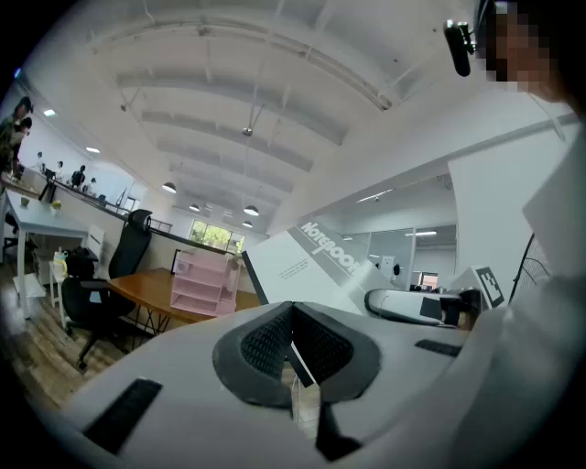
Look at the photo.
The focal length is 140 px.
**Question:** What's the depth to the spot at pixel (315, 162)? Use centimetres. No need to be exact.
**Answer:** 350

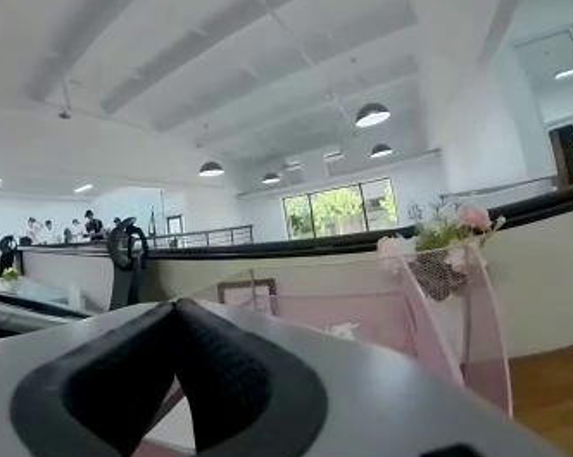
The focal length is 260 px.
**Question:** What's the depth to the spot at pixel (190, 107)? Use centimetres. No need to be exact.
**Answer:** 434

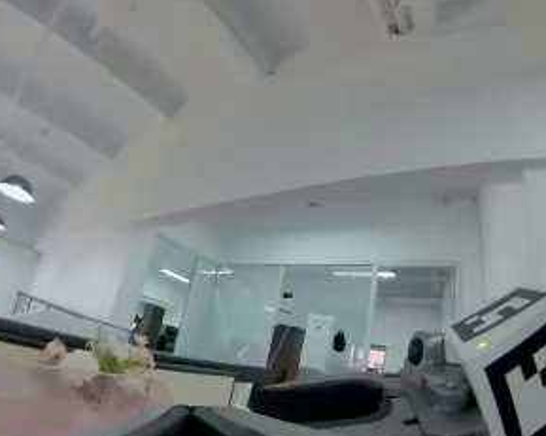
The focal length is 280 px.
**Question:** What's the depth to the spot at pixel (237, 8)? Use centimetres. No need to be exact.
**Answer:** 228

